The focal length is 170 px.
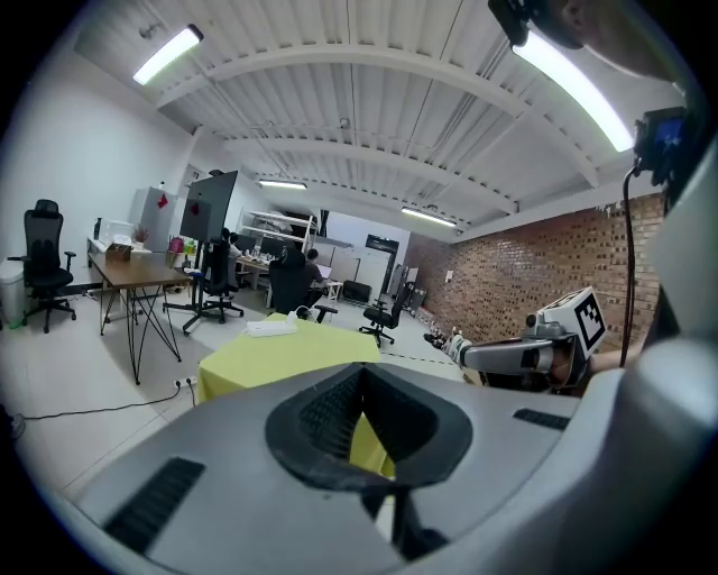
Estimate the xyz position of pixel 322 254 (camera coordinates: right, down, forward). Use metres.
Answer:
(-1.205, -0.801, 5.220)

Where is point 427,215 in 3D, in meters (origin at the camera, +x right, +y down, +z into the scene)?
(1.323, -1.277, 3.099)

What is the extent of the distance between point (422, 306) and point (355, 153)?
4.497m

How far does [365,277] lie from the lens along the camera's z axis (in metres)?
5.220

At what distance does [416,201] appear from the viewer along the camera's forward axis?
3535 millimetres

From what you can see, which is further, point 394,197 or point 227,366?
point 394,197

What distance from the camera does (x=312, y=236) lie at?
14.480 feet

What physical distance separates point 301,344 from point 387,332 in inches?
108.87

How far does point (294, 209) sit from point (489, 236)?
208.35 inches

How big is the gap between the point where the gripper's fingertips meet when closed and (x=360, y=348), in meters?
0.739

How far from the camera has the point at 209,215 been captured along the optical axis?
4.249ft

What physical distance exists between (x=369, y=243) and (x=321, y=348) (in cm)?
500.6

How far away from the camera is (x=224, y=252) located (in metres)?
1.705

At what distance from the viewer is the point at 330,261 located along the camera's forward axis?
206.40 inches

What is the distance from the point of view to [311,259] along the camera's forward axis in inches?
101.62

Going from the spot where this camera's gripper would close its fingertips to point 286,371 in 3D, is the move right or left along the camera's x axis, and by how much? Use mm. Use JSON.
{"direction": "left", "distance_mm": 247}

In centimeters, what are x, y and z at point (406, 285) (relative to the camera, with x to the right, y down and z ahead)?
(73.8, 9.7, 267.5)

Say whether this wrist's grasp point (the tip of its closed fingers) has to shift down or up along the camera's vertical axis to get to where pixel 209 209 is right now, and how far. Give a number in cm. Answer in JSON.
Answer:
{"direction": "up", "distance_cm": 76.1}

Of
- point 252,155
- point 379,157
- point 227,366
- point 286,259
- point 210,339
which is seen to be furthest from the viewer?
point 252,155

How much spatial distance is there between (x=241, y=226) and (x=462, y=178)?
4.855 m

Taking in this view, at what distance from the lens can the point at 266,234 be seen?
12.189 feet

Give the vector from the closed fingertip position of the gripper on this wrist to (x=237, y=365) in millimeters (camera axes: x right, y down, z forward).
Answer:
(-386, 209, 309)

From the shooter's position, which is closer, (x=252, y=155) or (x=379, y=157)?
(x=379, y=157)

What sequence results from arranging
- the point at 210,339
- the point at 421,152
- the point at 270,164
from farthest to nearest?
1. the point at 270,164
2. the point at 421,152
3. the point at 210,339

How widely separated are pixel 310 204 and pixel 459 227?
388.6 cm

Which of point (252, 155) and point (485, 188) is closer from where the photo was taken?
point (485, 188)

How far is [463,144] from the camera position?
1.526 metres
